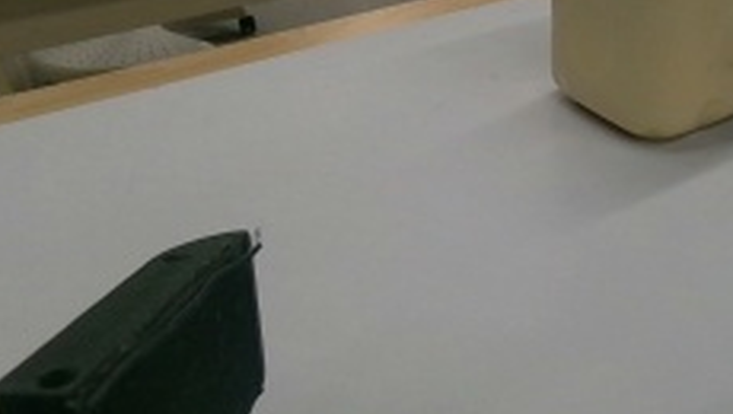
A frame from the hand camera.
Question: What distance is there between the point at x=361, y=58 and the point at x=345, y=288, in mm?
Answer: 197 mm.

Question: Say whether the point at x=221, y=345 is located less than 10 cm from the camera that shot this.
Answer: Yes.

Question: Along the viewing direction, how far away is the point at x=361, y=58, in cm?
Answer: 39.9 cm.

